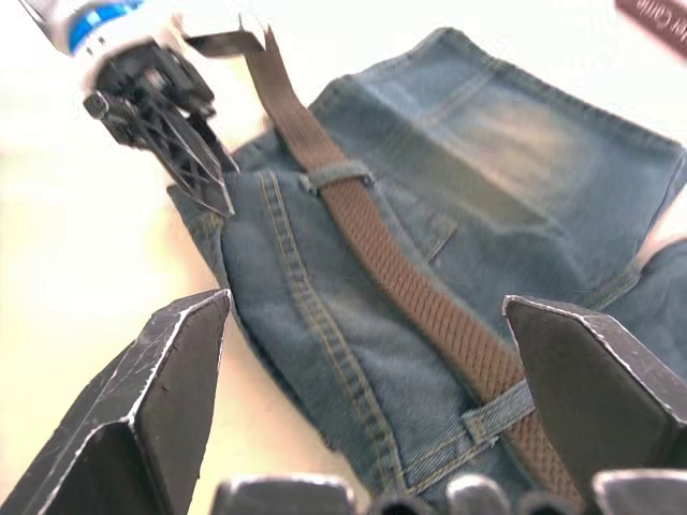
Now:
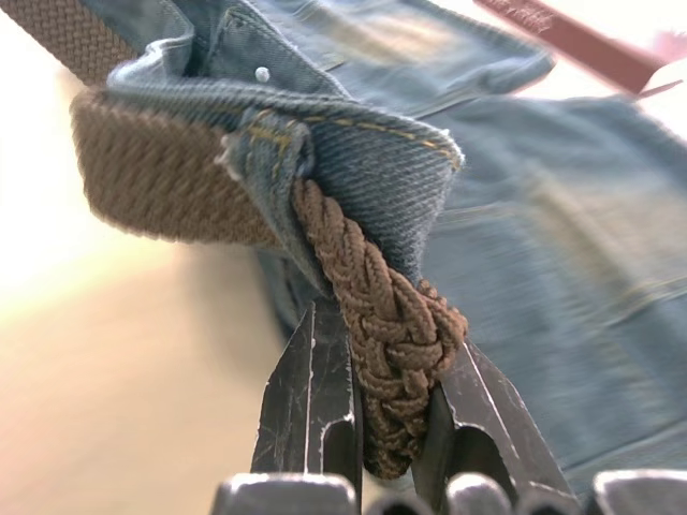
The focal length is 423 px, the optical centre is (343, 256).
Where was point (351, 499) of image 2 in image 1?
on the gripper
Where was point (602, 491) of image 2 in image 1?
on the gripper
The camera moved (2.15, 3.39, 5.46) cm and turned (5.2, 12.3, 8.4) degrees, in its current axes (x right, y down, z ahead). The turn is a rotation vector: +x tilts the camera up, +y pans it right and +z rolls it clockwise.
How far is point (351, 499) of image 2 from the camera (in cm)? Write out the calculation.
Same point in image 1: it moves with the camera, so can't triangulate
Depth by eye ≈ 4.9 cm
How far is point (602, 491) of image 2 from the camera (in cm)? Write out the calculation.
Same point in image 1: it moves with the camera, so can't triangulate
Depth by eye ≈ 4.9 cm
